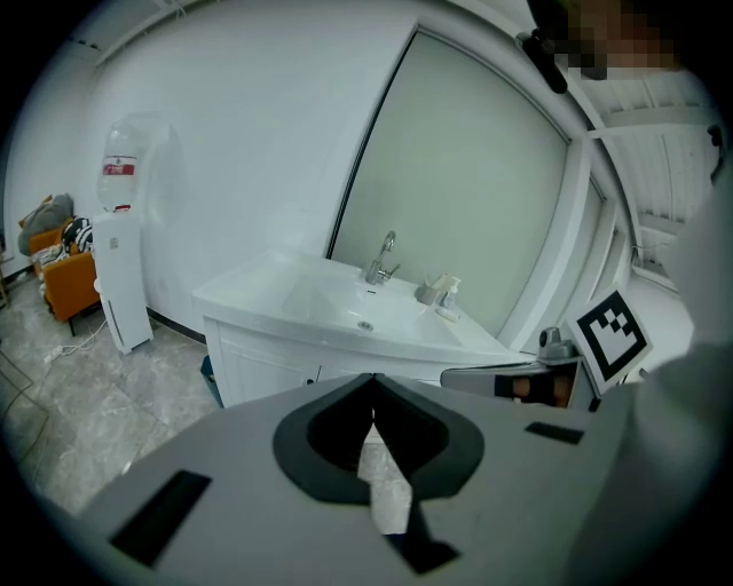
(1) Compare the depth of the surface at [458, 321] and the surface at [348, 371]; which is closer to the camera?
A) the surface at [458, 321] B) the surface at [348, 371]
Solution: B
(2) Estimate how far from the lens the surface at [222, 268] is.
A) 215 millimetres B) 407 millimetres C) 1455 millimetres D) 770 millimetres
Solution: D
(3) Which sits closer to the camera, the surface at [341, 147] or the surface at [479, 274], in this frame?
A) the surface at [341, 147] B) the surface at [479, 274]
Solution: A
